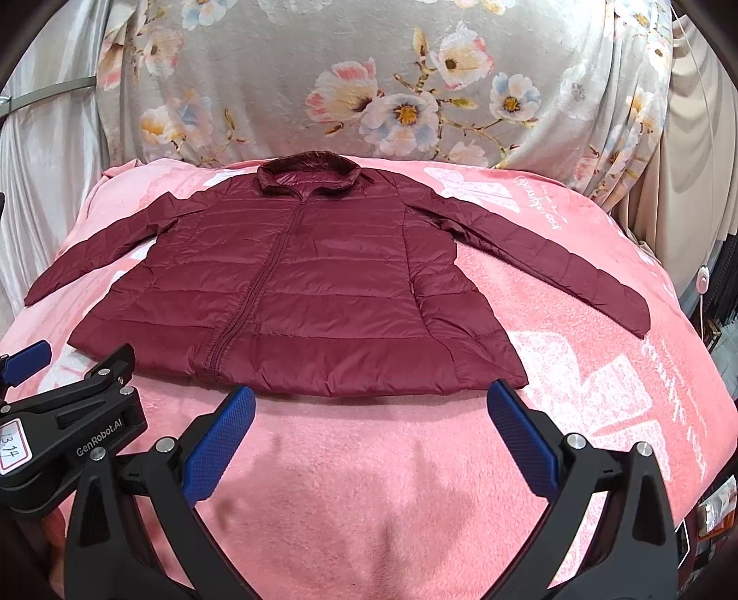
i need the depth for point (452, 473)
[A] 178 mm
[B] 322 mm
A
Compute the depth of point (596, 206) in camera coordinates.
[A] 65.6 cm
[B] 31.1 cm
A
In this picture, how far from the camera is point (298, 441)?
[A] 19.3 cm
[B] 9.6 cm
A
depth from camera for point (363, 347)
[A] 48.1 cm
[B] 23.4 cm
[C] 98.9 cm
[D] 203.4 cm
B
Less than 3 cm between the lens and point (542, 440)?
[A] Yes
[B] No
B
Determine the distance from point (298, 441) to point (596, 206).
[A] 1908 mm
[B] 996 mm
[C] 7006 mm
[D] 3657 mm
B
